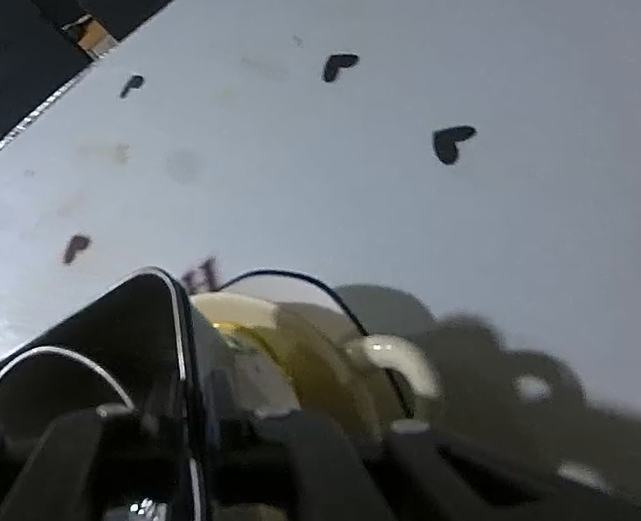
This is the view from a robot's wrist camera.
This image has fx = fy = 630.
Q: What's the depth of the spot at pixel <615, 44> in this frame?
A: The spot at pixel <615, 44> sits about 27.8 centimeters away.
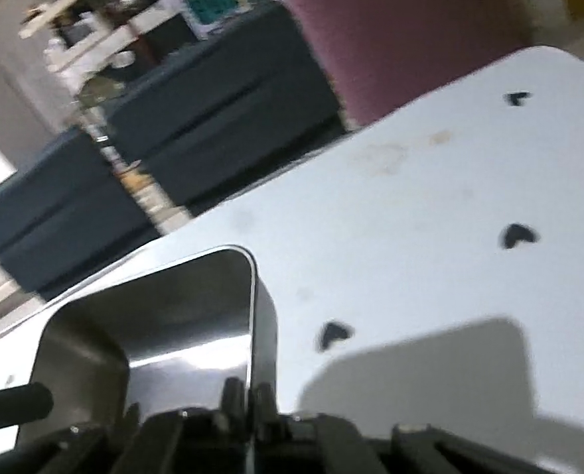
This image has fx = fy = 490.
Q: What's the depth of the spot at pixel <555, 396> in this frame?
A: The spot at pixel <555, 396> sits about 22.8 centimeters away.
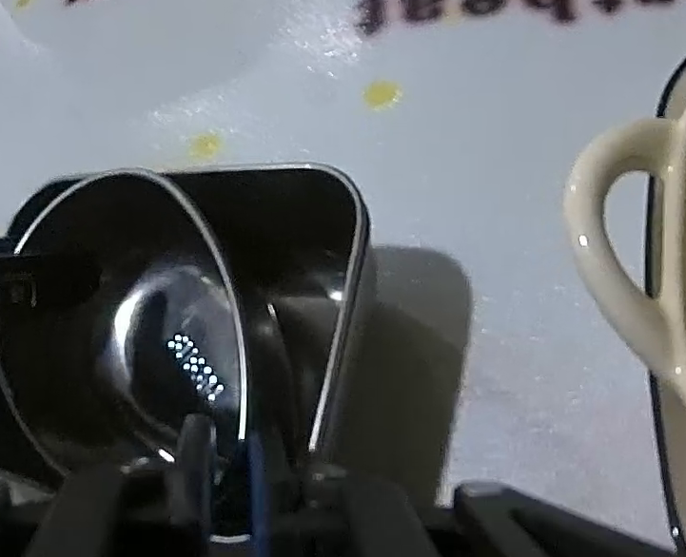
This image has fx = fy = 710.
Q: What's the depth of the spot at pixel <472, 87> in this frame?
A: The spot at pixel <472, 87> sits about 23.7 centimeters away.
